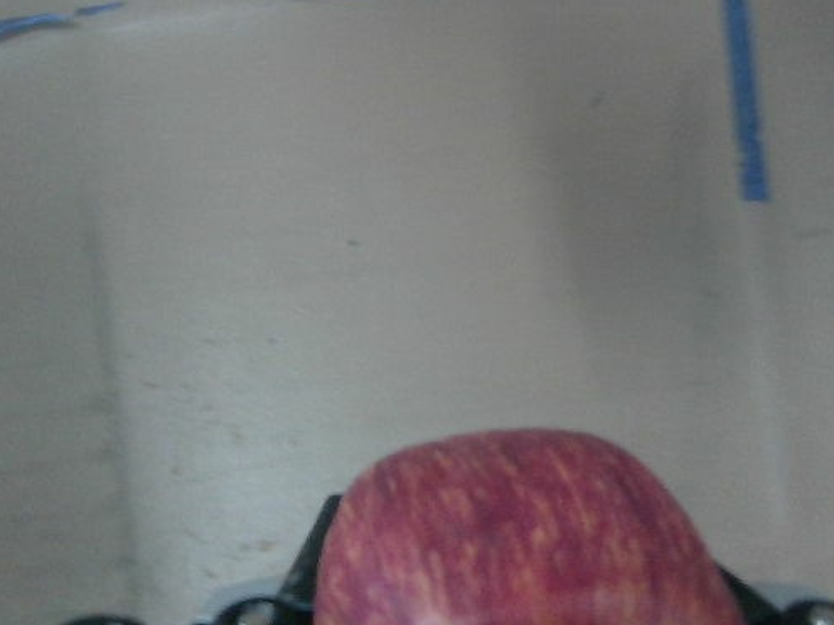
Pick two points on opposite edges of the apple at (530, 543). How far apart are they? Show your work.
Physical size ≈ 5.8 cm
Endpoints: (324, 543), (701, 543)
Apparent size = 701 - 324 = 377 px
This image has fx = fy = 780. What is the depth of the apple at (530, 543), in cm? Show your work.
Distance from the camera = focal length · physical size / apparent size = 780 · 5.8 / 377 = 12.0 cm
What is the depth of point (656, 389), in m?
0.29
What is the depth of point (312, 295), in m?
0.30
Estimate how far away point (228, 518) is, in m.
0.29
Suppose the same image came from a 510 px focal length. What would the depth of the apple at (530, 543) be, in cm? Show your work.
Distance from the camera = focal length · physical size / apparent size = 510 · 5.8 / 377 = 7.8 cm
